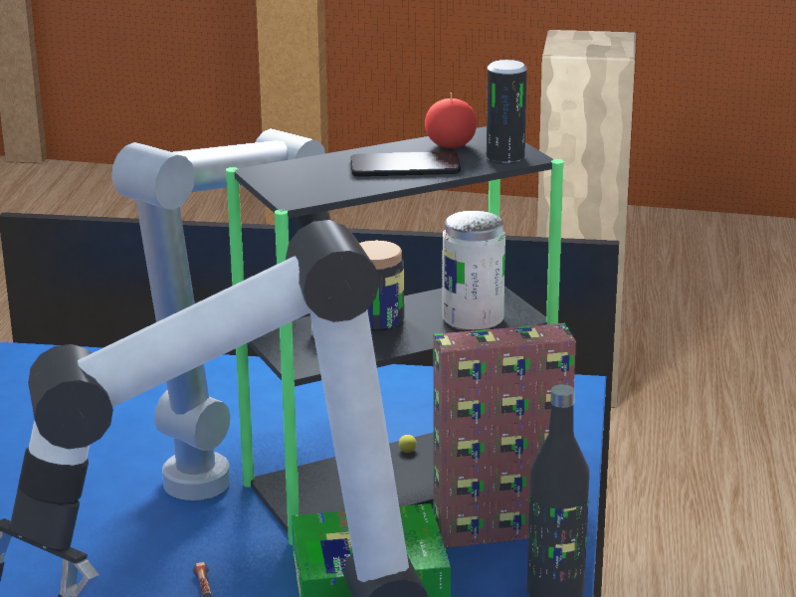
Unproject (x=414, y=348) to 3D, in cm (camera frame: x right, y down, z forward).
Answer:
(2.3, 7.0, 230.8)

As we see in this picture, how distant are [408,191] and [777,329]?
2.408 meters

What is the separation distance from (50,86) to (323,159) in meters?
3.422

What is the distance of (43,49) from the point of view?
17.923 feet

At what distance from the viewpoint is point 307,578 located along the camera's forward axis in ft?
6.995

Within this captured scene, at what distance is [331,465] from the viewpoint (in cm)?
249.9

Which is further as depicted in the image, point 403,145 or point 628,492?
point 628,492

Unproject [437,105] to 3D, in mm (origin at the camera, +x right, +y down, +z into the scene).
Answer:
(55, -267, 2309)

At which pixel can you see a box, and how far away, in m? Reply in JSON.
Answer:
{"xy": [493, 426], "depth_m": 2.243}

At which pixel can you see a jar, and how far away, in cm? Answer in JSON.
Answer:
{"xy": [474, 271], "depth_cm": 231.0}

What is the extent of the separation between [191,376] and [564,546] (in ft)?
1.933

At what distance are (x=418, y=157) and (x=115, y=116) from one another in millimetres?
3390

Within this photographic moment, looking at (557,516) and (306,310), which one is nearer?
(306,310)

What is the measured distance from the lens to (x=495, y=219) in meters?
2.331

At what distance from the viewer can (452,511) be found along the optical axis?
2.288m

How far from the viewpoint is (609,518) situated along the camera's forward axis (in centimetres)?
354.7

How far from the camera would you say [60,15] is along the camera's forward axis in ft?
17.711

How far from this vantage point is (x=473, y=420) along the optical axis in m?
2.234

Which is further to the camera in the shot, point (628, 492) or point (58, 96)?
point (58, 96)
